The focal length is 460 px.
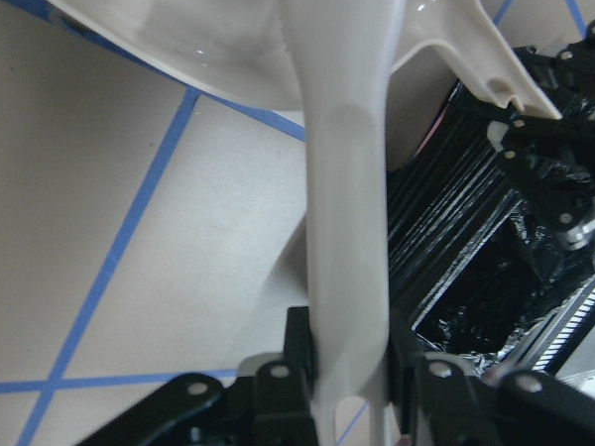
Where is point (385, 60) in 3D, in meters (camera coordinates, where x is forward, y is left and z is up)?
(0.136, -0.026, 0.048)

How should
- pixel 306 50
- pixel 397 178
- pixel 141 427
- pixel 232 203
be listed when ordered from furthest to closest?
1. pixel 397 178
2. pixel 232 203
3. pixel 306 50
4. pixel 141 427

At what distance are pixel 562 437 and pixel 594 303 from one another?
145.8 cm

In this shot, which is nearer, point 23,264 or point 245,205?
point 23,264

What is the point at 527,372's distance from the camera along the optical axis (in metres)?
0.107

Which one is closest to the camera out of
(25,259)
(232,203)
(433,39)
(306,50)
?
(306,50)

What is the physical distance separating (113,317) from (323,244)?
25.1 cm

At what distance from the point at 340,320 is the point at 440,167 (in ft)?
1.000

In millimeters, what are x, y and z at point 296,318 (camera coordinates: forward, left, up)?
(144, 0, -30)

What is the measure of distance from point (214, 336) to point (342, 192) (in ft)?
1.012

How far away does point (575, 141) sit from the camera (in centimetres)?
23.0

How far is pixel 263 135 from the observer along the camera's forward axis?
1.068 ft

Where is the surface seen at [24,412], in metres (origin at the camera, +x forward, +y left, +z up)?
(0.334, 0.194, -0.135)

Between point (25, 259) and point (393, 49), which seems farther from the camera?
point (25, 259)

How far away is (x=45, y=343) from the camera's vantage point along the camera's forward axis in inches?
12.33

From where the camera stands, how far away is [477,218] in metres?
0.373

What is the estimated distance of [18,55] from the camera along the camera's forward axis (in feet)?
0.728

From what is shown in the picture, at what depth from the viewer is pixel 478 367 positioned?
1.751 feet

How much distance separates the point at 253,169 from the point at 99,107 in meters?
0.114

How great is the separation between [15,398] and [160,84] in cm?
23.8

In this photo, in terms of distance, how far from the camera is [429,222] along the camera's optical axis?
1.307 ft

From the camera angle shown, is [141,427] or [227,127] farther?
[227,127]

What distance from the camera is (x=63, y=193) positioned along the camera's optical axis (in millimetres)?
269
